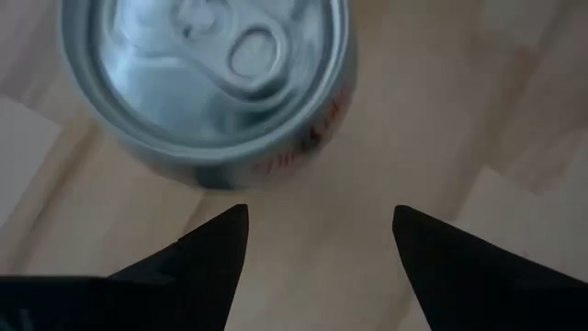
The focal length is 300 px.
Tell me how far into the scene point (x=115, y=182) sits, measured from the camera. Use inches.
6.9
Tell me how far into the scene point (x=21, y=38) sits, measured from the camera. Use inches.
6.9
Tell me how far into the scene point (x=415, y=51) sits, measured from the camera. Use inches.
7.2
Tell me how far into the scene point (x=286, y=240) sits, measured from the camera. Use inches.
6.9
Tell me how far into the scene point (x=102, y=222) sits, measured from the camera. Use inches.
6.8
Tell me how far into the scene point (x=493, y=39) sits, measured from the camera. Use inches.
7.3
